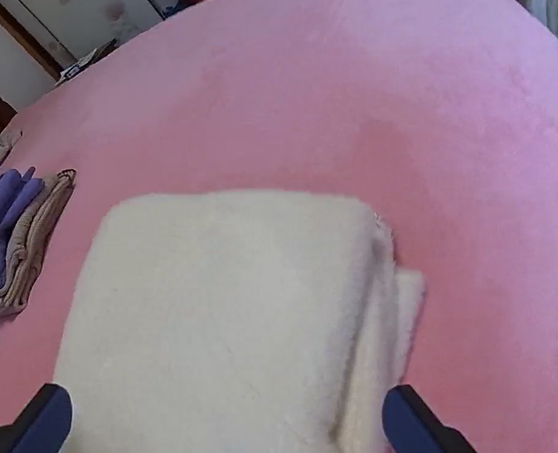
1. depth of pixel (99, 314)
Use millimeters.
256 millimeters
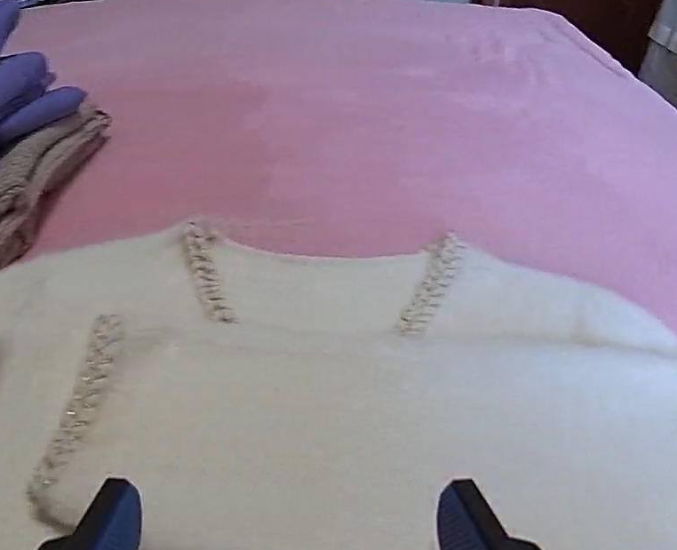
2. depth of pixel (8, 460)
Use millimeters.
239 millimeters
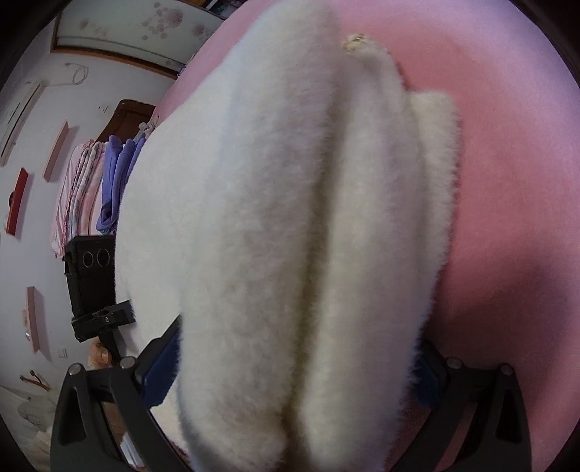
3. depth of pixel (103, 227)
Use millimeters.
422 millimeters
